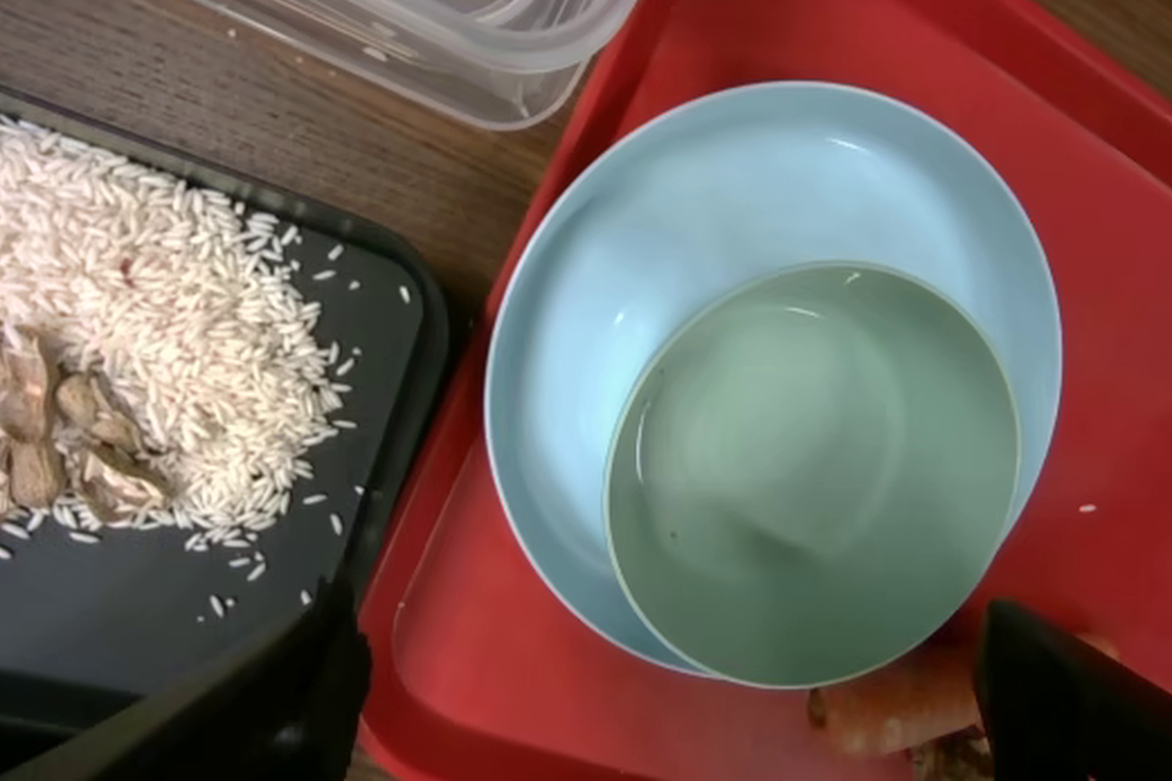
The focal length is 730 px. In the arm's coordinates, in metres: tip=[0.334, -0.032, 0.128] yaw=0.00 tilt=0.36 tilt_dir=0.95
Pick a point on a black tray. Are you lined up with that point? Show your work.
Black tray: at (77, 633)
Where the gripper would land: (575, 413)
Gap right in the picture ~ -0.144 m
Gap up in the picture ~ -0.060 m
Picture right, in the arm's axes = (cos(yaw), sin(yaw)) = (cos(0.00), sin(0.00)) = (1.000, 0.000)
Picture up, in the arm's axes = (-sin(yaw), cos(yaw)) = (0.000, 1.000)
Move = gap right * picture right + gap up * picture up = -0.144 * (1.000, 0.000) + (-0.060) * (0.000, 1.000) = (-0.144, -0.060) m
Target = tip + move = (0.334, -0.032) + (-0.144, -0.060) = (0.190, -0.092) m
Length of the move = sqrt((-0.144)**2 + (-0.060)**2) = 0.156 m
Lined up (within 0.02 m)? 0.156 >= 0.02, so no
